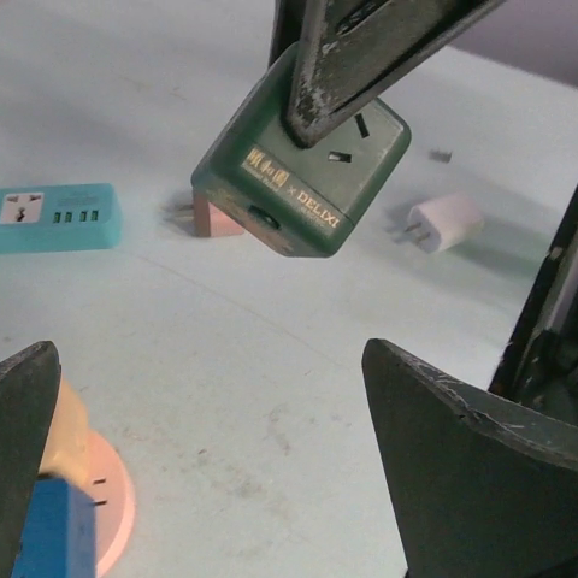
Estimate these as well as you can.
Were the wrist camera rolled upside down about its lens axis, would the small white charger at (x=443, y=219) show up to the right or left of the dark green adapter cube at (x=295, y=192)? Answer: left
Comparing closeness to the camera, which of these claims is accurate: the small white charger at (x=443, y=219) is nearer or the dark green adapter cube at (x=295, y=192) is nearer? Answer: the dark green adapter cube is nearer
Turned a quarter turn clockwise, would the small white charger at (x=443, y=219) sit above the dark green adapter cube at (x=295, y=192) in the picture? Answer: no
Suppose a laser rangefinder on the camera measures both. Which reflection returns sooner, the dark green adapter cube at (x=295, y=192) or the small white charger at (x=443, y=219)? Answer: the dark green adapter cube
